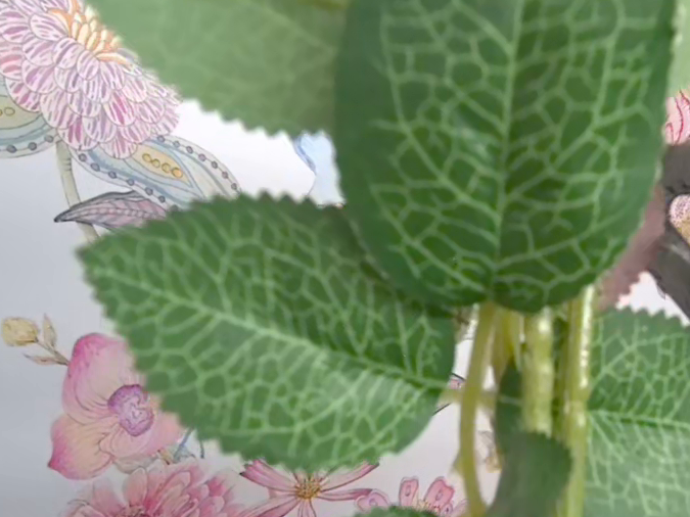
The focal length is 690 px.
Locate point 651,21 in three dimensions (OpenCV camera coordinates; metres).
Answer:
(0.028, -0.020, 0.061)

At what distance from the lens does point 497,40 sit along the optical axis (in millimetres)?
64

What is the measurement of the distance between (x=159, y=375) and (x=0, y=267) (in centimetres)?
41.8

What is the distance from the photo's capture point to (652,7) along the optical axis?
0.201ft

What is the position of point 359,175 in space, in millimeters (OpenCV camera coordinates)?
(2, -7, 69)

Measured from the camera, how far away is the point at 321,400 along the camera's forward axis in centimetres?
7.6

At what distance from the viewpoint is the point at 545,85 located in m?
0.06

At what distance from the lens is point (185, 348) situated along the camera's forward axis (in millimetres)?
77

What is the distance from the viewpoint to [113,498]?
489 millimetres

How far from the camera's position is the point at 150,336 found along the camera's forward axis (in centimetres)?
7.8

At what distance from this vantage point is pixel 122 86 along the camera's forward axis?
1.588 ft

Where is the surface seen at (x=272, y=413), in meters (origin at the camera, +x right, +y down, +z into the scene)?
(-0.007, 0.015, 0.076)

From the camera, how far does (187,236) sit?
7.8 cm
